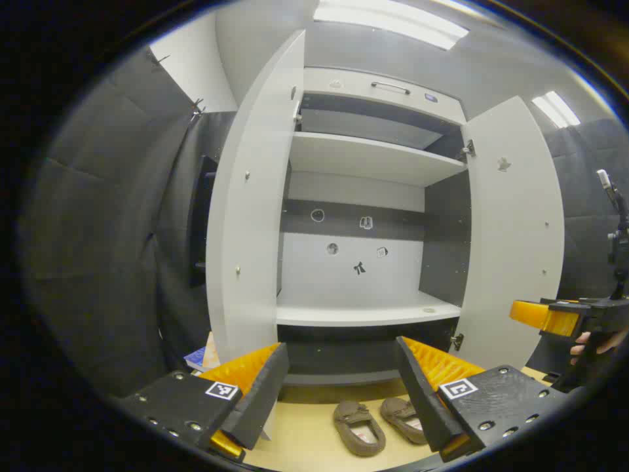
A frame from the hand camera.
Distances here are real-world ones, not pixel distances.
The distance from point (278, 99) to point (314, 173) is 494 mm.
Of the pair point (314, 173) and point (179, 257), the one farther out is point (179, 257).
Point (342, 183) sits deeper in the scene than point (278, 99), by 485 mm.
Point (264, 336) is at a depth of 282 mm.
